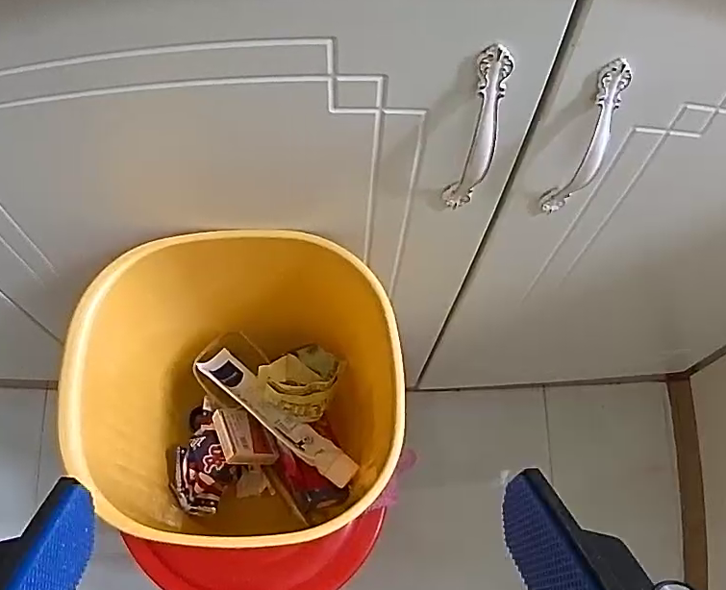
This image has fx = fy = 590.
farther one between the red basin @ column 246, row 569 and the yellow trash bin @ column 133, row 364:
the red basin
the surface at column 198, row 394 distance from lens:
550 mm
nearest pick (the surface at column 56, row 268, the surface at column 676, row 11):
the surface at column 676, row 11
